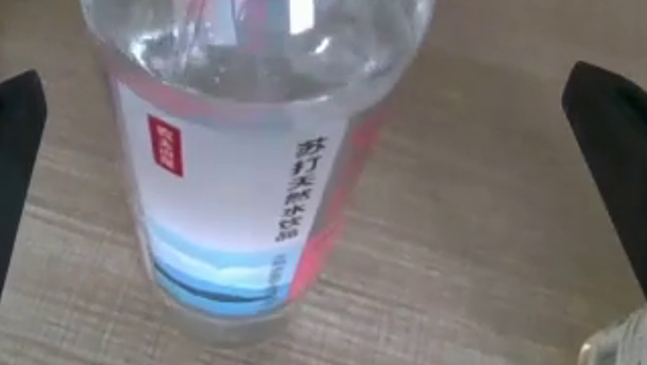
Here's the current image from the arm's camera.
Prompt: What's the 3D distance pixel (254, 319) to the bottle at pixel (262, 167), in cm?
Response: 9.6 centimetres

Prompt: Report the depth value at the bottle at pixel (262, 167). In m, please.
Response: 0.101 metres

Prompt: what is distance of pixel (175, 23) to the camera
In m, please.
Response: 0.081 metres

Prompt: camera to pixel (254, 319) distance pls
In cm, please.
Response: 18.7 centimetres

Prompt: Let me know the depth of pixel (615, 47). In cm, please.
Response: 30.9 centimetres

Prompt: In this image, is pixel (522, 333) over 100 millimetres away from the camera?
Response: yep

